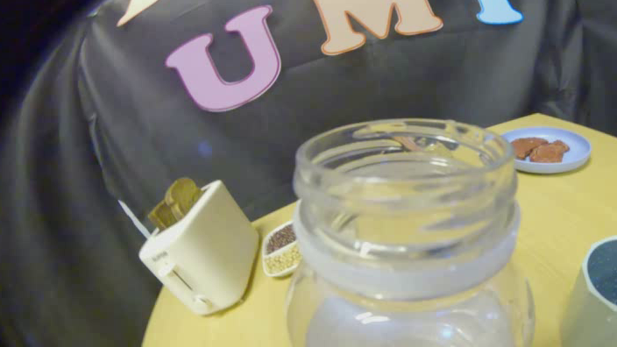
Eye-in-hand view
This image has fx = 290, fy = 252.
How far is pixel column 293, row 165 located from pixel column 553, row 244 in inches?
26.0 in
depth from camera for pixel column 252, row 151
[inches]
30.9 in
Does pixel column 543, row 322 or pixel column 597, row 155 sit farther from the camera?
pixel column 597, row 155
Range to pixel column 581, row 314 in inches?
4.2 in
